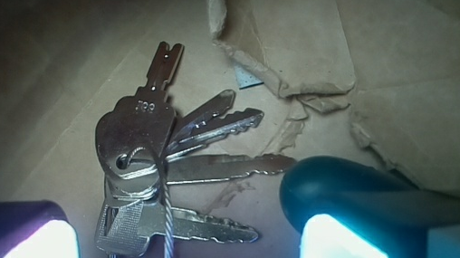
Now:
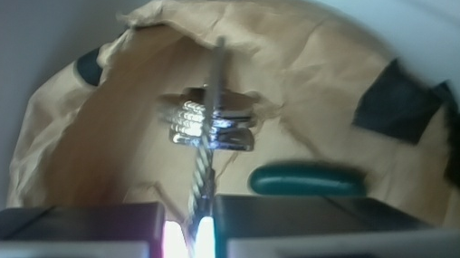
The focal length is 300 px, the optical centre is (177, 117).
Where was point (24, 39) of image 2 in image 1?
out of view
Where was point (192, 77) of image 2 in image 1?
[161, 21]
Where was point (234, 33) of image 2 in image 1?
moved
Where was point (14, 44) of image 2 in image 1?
out of view
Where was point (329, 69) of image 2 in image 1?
moved
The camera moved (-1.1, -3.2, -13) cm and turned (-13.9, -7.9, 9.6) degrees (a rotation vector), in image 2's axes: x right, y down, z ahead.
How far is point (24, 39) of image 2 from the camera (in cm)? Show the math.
In image 1: out of view, so can't triangulate
Depth ≈ 16.4 cm
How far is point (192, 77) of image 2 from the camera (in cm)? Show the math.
In image 1: (161, 21)
Lens distortion: small
Without the rotation = (161, 21) rotated by (13.9, 7.9, -9.6) degrees = (179, -66)
Parallax in y = -66 − 77 = -143 px
Pixels from centre = -66 − 117 = -183 px
Depth = (focal length × move down − pixels from centre × move ahead) / parallax = (300 × (-3.2) − (-183) × (-13)) / (-143) = (-960 − 2379) / (-143) = -3339 / (-143) = 23.3 cm
